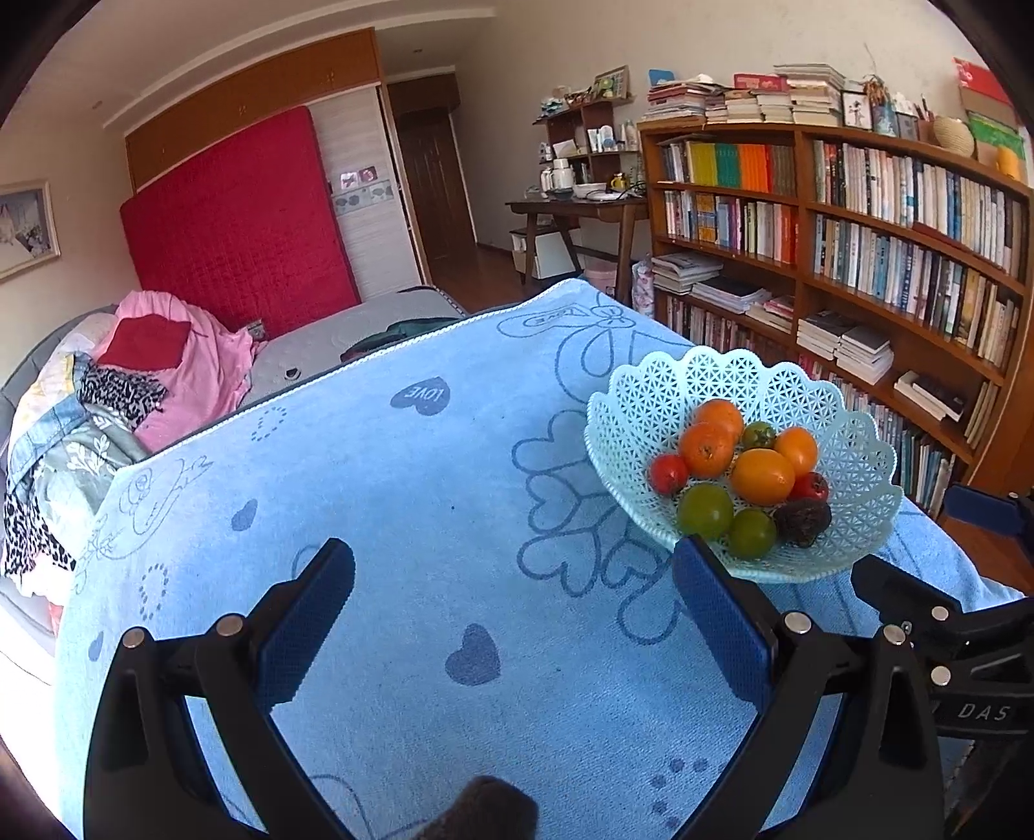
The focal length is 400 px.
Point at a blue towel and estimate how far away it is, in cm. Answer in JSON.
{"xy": [515, 634], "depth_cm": 20.2}
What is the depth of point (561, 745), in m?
0.148
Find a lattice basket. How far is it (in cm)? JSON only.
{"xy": [637, 421], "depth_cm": 28.1}
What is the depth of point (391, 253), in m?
3.063
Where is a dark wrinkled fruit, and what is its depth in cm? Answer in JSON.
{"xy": [802, 520], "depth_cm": 17.6}
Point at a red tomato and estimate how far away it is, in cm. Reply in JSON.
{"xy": [669, 473], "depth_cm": 23.9}
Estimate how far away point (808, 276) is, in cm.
98.6
